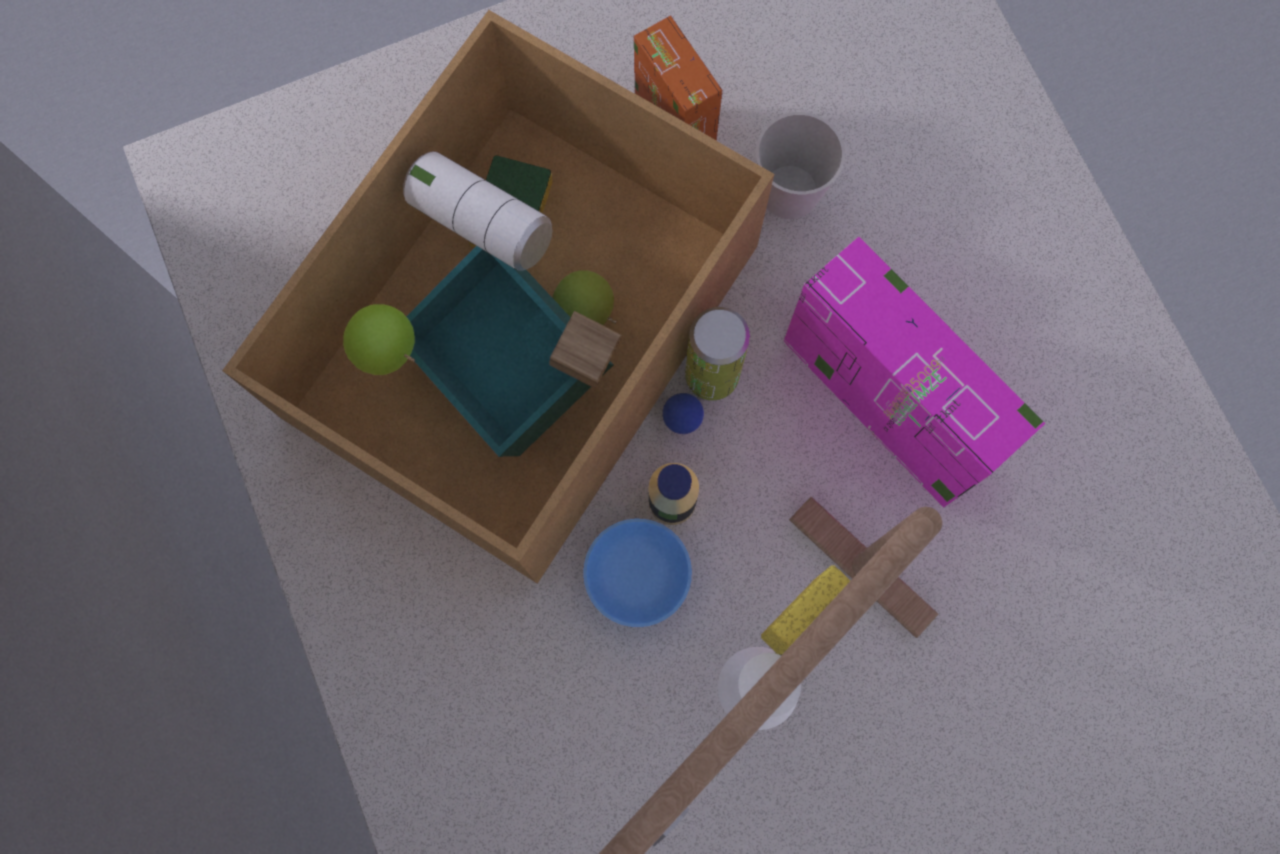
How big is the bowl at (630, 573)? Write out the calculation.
Actual span ≈ 10.0 cm
Edges: (583, 573), (691, 573)
Span in pixels = 691 − 583 = 108 px
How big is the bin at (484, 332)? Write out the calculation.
Actual span ≈ 16.5 cm
Edges: (439, 283), (560, 415)
Span in pixels = √((560 − 439)² + (415 − 283)²) = 179 px
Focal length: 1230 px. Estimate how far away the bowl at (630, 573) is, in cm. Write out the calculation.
Depth = focal length × actual span ÷ span in pixels = 1230 × 10.0 ÷ 108 = 113.9 cm
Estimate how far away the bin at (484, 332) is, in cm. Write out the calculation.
Depth = focal length × actual span ÷ span in pixels = 1230 × 16.5 ÷ 179 = 113.4 cm
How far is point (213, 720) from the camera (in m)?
1.12
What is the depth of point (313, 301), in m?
1.10
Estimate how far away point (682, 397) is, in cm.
116.4
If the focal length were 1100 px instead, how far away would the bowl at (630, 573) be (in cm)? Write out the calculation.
Depth = focal length × actual span ÷ span in pixels = 1100 × 10.0 ÷ 108 = 101.9 cm
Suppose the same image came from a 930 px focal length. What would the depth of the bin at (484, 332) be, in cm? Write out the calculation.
Depth = focal length × actual span ÷ span in pixels = 930 × 16.5 ÷ 179 = 85.7 cm
